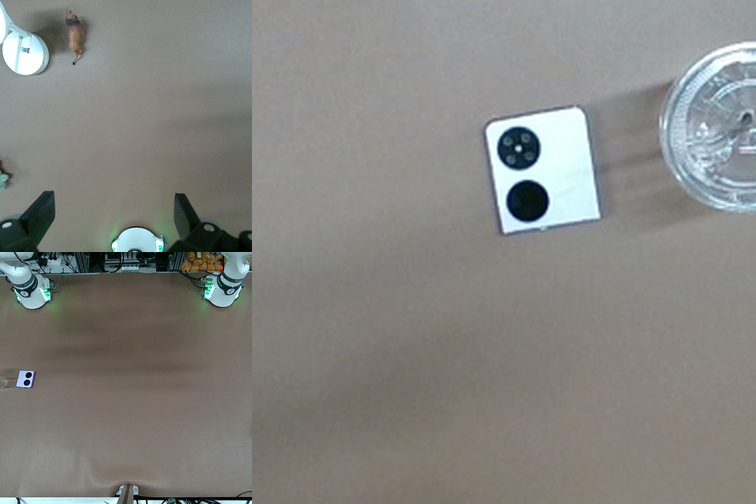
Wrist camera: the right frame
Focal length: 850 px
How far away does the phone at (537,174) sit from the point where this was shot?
63.7 cm
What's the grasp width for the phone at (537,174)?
7.7 cm
